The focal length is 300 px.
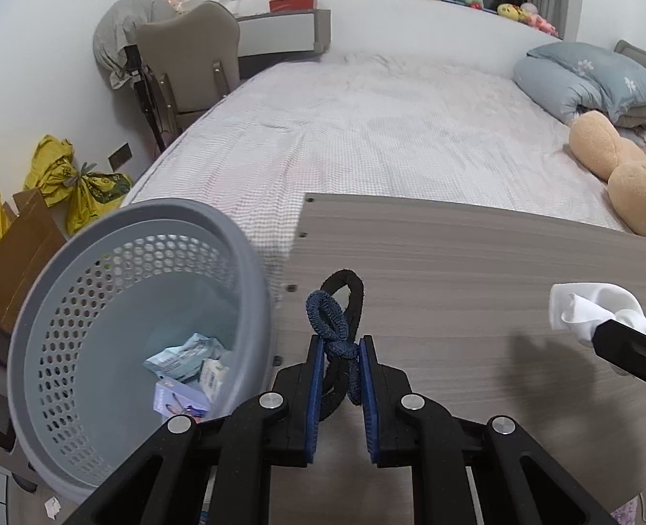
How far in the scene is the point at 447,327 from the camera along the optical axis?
192 mm

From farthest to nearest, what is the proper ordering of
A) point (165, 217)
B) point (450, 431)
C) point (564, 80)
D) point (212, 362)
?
1. point (564, 80)
2. point (212, 362)
3. point (165, 217)
4. point (450, 431)

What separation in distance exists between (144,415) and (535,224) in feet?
1.771

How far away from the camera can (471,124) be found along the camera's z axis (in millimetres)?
671

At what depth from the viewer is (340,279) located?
0.465 feet

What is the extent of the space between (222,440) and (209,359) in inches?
13.84

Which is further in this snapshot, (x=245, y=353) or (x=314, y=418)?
(x=245, y=353)

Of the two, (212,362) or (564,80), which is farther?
(564,80)

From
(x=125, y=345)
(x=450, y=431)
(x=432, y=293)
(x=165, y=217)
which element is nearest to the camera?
(x=450, y=431)

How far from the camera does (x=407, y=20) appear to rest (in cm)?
116.4

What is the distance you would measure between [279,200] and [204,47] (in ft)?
3.034

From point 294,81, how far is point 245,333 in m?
1.013

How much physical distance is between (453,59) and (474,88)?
0.532 meters

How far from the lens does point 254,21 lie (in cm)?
96.1

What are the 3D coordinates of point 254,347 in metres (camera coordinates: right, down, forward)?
(-0.038, 0.046, 0.155)

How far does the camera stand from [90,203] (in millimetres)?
920

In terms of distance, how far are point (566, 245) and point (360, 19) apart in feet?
5.315

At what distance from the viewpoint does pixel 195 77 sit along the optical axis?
96.5cm

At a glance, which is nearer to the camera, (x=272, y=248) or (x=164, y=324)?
(x=164, y=324)

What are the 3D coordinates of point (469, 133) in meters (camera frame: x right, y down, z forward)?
(0.358, -0.322, 0.623)

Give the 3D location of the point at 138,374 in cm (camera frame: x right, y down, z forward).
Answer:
(-25.4, 14.9, 32.8)

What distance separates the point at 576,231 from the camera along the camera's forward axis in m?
0.253

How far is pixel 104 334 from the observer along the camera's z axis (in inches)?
10.87
